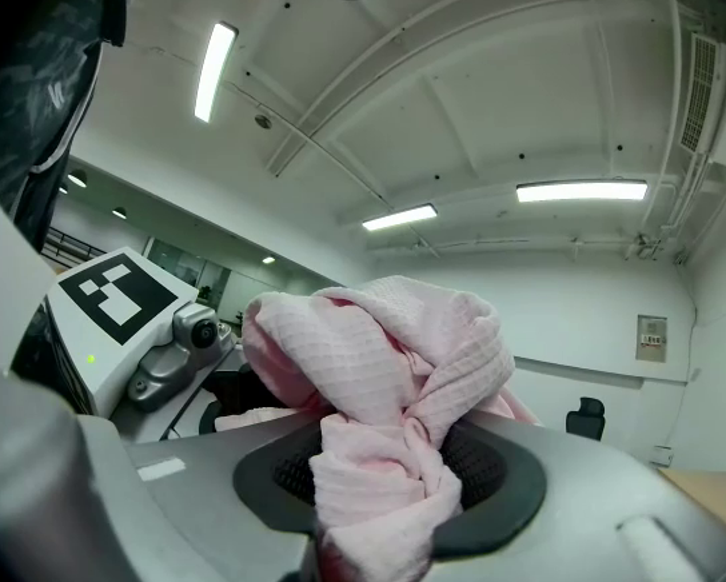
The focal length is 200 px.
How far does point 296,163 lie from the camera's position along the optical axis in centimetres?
285.1

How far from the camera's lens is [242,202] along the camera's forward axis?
2.946 meters

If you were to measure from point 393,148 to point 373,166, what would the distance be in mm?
445

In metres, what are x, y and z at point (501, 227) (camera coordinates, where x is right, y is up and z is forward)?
(1.992, 0.967, 2.495)

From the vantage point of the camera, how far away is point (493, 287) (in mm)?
2747

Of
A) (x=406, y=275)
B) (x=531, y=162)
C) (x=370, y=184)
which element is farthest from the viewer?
(x=406, y=275)

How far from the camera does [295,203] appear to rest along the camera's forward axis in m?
3.550

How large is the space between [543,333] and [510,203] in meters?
1.790

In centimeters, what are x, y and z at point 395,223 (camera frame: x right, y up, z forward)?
(44.1, 94.4, 271.8)

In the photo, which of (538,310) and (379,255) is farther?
(379,255)

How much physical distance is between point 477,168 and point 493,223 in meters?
1.008

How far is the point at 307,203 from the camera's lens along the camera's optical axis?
12.142 feet

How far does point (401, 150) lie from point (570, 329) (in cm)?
315.1

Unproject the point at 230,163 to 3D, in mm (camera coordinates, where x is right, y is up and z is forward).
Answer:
(-2163, 2050, 2717)

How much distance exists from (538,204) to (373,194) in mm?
2168

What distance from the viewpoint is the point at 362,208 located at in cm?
366.5

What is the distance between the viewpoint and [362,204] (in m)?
3.583

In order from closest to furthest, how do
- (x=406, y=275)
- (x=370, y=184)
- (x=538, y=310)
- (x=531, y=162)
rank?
(x=531, y=162) < (x=538, y=310) < (x=370, y=184) < (x=406, y=275)

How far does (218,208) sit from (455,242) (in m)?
3.775

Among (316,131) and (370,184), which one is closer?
(316,131)

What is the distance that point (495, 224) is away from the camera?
2570 mm

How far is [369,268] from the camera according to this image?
4802mm

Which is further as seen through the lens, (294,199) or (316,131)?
(294,199)
